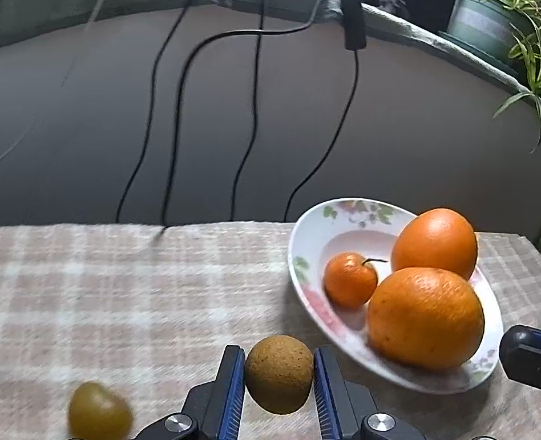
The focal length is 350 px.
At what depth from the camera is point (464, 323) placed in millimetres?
158

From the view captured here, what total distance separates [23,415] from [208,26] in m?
0.336

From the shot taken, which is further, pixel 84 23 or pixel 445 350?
pixel 84 23

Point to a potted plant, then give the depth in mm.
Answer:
(504, 7), 365 mm

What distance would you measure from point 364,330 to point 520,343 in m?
0.108

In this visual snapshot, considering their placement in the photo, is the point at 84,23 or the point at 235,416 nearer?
the point at 235,416

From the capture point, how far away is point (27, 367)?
0.483 feet

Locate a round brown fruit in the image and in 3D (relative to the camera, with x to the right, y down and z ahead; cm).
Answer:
[278,378], at (0.2, 5.0, 10.4)

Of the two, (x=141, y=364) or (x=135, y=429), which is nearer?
(x=135, y=429)

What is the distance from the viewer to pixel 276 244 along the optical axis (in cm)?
27.7

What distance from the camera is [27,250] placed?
8.17 inches

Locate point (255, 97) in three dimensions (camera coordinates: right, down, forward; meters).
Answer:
(-0.016, -0.133, 0.364)

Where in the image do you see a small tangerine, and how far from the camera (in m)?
(350, 279), 0.219 m

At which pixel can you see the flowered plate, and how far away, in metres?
(307,235), 0.249 metres

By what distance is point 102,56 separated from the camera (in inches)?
11.39

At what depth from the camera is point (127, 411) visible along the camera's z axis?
136mm

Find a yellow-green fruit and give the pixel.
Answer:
(100, 412)

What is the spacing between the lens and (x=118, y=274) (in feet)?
0.709

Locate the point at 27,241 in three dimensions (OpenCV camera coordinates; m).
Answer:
(-0.179, 0.010, 0.214)

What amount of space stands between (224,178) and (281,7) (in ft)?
0.681

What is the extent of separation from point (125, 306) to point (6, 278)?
0.092 meters

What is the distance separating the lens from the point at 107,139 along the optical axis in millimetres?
345
